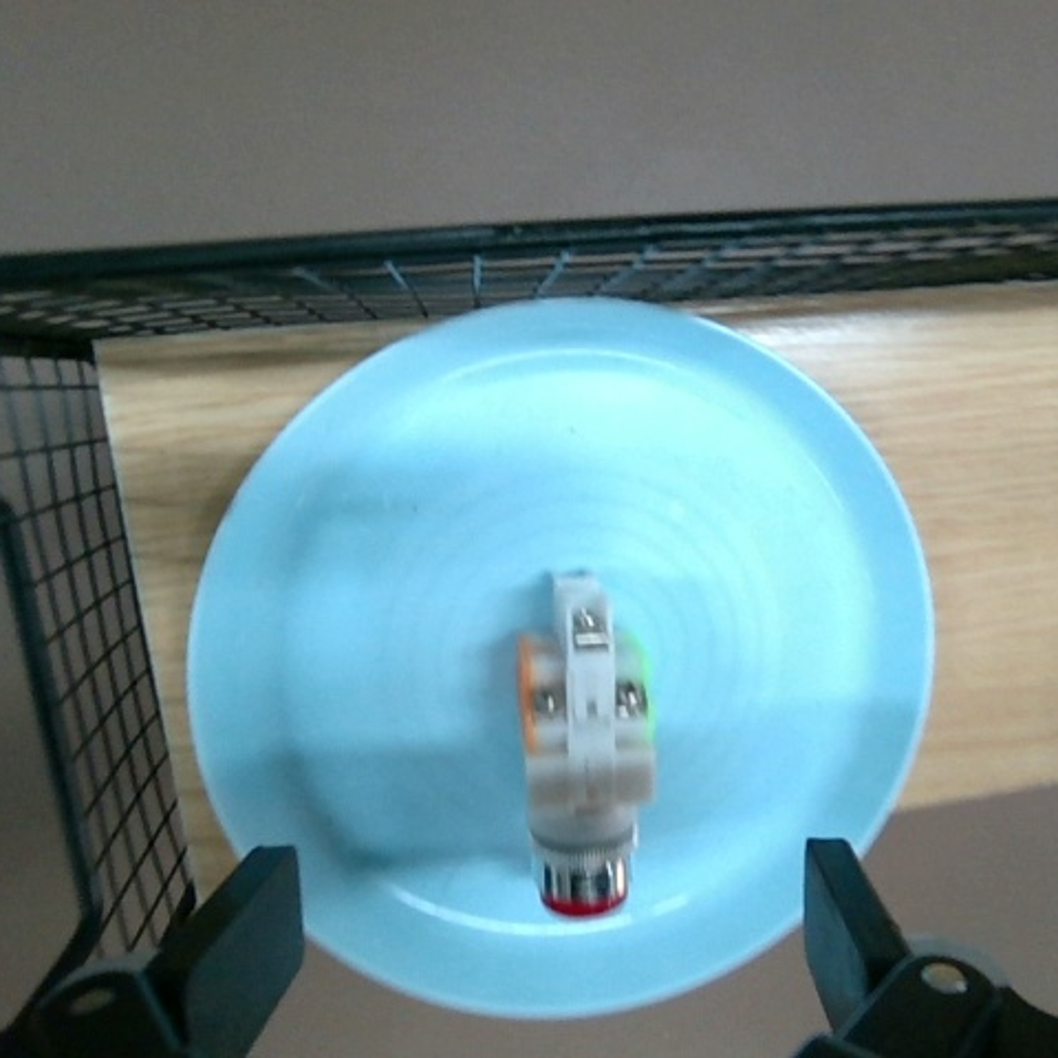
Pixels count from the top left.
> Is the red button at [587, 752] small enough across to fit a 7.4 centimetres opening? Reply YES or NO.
YES
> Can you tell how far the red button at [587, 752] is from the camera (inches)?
Maybe 7.7 inches.
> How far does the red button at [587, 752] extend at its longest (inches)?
3.3 inches end to end.
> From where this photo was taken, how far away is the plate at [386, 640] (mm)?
It's roughly 219 millimetres from the lens.
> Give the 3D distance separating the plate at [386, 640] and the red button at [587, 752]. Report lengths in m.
About 0.061 metres.
